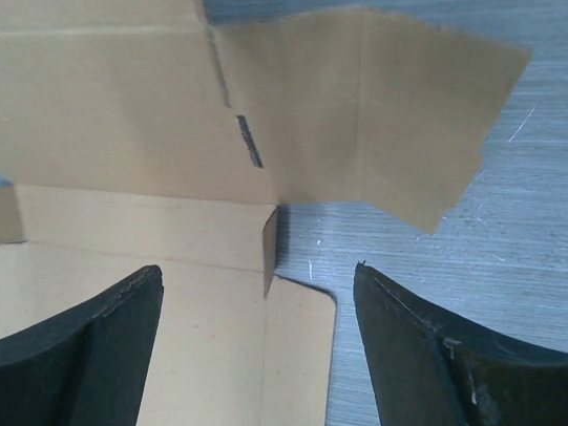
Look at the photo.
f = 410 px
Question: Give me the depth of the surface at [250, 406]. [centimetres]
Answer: approximately 36.5 centimetres

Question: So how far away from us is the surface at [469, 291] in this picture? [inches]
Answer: approximately 12.4 inches

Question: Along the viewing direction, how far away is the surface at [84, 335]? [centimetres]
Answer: approximately 8.4 centimetres

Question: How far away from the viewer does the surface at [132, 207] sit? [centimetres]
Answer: approximately 36.3 centimetres

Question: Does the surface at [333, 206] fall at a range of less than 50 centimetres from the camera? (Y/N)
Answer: Y

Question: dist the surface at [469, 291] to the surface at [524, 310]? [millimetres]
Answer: approximately 40 millimetres

